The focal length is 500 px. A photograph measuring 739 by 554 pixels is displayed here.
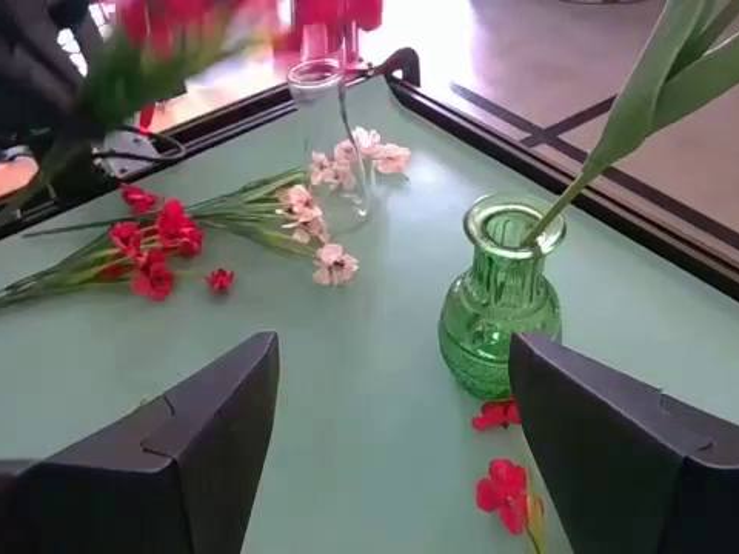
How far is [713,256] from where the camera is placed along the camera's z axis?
37.9cm

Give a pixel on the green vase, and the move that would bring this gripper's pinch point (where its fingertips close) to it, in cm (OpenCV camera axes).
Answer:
(499, 310), offset (6.2, 0.0, 16.4)

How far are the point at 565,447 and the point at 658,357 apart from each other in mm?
298

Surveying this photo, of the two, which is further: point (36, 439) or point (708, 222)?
point (708, 222)

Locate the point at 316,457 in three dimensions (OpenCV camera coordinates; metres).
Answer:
(-0.034, 0.113, 0.313)

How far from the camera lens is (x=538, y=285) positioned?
0.272m

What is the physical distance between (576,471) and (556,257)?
349mm

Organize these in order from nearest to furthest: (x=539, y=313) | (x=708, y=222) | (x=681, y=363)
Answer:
(x=539, y=313), (x=681, y=363), (x=708, y=222)

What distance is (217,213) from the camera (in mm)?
469

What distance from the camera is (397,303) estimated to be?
39.2 centimetres

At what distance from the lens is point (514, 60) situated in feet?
8.270

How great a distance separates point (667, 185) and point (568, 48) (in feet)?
3.759

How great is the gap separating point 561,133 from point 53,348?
204.7 centimetres

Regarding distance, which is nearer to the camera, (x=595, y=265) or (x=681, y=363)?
(x=681, y=363)

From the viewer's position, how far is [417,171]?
50.8cm

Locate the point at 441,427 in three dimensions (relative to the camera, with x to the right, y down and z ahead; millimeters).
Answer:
(45, 95, 319)

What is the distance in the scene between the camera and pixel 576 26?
2.730 meters

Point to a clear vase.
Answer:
(324,96)

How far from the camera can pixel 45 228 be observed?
48.5 centimetres
